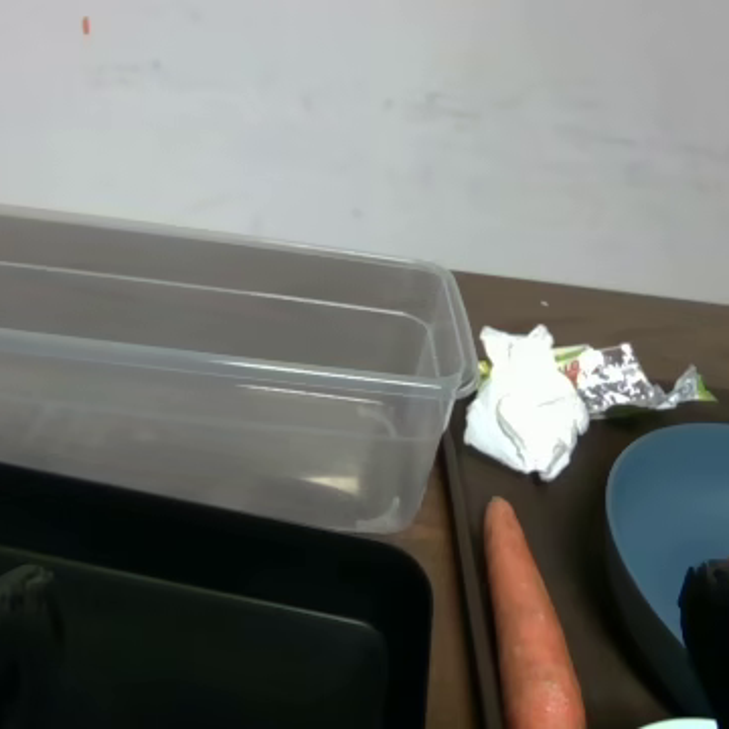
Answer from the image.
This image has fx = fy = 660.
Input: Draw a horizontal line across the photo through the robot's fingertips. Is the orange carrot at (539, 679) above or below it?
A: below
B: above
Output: A
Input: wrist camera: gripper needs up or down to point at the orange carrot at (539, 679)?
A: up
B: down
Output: B
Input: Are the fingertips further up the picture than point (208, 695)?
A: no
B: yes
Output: B
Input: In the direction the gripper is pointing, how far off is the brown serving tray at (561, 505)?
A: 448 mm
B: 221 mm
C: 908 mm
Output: B
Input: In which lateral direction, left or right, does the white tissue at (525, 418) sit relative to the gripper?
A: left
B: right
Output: B
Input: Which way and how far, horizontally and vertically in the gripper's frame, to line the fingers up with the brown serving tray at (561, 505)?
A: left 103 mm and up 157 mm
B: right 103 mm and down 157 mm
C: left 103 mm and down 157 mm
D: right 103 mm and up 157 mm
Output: B
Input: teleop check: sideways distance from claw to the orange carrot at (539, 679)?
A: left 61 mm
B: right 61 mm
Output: B
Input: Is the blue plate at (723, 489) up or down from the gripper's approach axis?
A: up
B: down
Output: B
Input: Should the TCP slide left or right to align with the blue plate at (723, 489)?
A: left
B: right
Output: B
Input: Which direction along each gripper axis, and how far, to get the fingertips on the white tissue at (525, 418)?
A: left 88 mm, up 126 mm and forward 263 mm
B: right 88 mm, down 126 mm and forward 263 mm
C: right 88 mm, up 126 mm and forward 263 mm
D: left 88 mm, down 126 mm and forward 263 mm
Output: B
